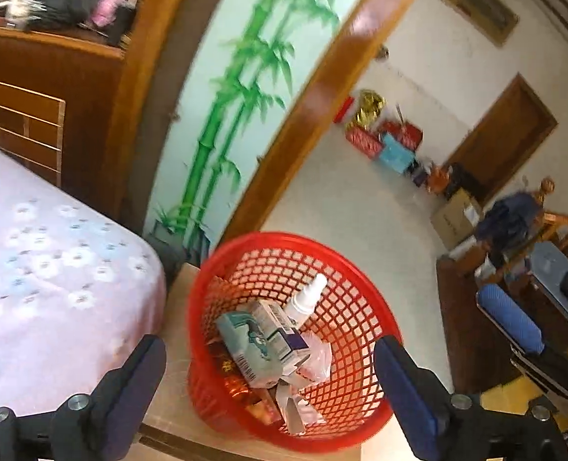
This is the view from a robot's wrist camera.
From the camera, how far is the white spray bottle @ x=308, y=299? roughly 321 millimetres
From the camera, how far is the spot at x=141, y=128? roughly 441 millimetres
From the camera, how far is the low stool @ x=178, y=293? roughly 387 millimetres
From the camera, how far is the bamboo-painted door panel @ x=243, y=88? roughly 484 millimetres
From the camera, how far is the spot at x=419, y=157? roughly 3800 millimetres
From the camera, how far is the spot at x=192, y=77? roughly 483 millimetres
